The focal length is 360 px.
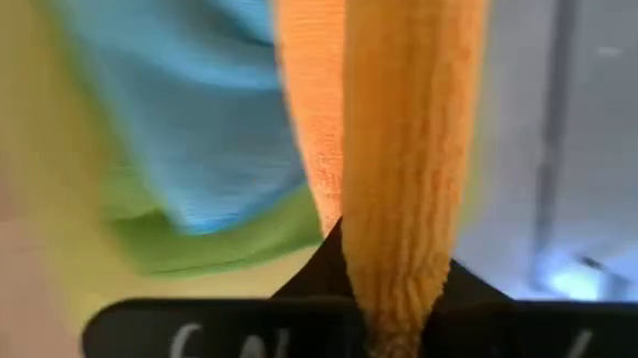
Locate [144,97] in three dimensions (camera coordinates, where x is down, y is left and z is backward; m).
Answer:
(-0.034, 0.073, -0.149)

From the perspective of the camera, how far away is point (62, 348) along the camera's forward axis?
0.658 feet

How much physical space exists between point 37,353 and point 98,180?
10.6cm

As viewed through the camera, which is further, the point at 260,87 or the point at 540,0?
the point at 540,0

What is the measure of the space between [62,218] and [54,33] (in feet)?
0.29

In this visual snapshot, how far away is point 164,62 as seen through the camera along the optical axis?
14.4 centimetres

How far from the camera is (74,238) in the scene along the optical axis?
184 mm

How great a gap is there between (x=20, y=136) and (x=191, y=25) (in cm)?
9.7

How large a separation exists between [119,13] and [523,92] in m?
0.28

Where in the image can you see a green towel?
[238, 245]

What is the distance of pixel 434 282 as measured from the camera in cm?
6.2

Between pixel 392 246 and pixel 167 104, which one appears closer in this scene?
pixel 392 246

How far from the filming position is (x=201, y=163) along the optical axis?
0.525 feet

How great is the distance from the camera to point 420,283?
0.06 metres

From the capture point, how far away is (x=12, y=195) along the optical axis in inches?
6.62

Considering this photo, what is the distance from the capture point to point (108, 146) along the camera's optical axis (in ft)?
0.55

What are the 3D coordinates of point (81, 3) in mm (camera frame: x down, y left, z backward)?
(-67, 90, -134)

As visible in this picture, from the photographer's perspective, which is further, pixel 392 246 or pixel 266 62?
pixel 266 62
